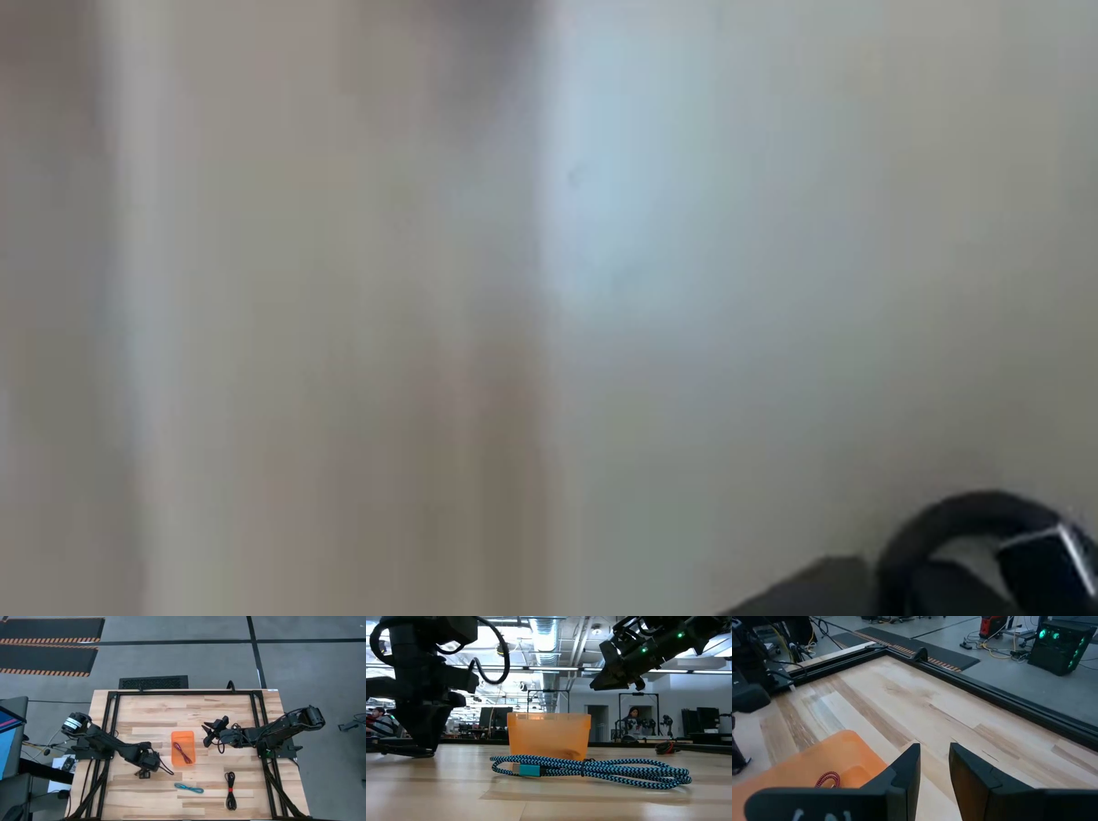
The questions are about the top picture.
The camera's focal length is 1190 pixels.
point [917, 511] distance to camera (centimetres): 11.1
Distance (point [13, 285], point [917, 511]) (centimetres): 9.7
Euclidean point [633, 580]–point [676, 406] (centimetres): 1.9
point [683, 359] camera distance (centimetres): 11.7
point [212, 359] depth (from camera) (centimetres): 13.2
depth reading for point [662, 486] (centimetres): 11.9
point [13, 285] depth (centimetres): 13.7
